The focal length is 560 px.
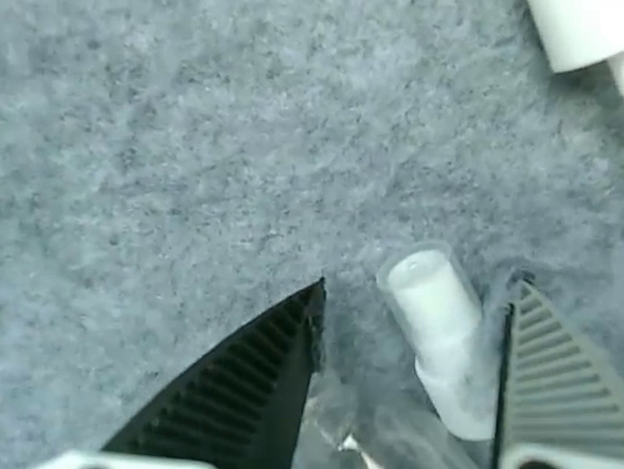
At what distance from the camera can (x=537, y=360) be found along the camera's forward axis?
0.10 metres

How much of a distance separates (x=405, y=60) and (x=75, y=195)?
3.12 inches

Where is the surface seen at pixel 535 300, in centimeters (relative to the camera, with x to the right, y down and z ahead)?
(4.7, 1.4, 11.6)

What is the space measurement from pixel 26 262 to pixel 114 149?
39 millimetres

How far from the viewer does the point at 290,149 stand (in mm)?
120

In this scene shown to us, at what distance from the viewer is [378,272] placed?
129 millimetres

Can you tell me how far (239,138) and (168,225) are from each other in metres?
0.03

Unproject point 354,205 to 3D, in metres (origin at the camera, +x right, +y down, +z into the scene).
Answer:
(0.009, -0.006, 0.123)

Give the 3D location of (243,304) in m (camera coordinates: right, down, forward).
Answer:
(-0.017, 0.017, 0.138)

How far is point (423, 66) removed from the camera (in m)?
0.11

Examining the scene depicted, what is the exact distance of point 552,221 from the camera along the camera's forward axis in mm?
119

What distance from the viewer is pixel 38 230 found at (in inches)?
5.38

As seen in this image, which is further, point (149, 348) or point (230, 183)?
point (149, 348)

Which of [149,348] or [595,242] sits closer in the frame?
[595,242]

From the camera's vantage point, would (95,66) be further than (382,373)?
No

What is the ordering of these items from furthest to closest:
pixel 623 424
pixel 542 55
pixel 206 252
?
pixel 206 252 → pixel 542 55 → pixel 623 424

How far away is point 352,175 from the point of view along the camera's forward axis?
12.1cm

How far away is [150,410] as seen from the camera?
95mm

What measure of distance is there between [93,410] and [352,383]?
71 mm

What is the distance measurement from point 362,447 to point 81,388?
2.99 inches

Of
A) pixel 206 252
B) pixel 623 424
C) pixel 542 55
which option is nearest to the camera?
pixel 623 424

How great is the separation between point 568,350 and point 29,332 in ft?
0.42

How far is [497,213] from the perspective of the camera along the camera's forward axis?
0.12 metres
